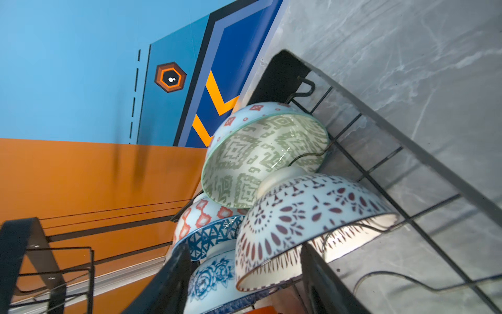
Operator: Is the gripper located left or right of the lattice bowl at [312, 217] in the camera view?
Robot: Left.
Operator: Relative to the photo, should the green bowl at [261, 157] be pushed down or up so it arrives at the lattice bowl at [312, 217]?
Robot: Down.
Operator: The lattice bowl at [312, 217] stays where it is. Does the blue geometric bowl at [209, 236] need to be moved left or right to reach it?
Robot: Right.
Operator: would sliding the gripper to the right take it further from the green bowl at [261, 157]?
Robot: No.
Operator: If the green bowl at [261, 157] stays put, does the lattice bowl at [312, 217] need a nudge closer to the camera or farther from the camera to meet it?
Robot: Farther.
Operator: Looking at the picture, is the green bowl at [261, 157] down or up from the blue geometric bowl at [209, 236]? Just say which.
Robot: Up.
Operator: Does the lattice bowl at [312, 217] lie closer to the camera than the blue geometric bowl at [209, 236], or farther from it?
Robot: Closer.
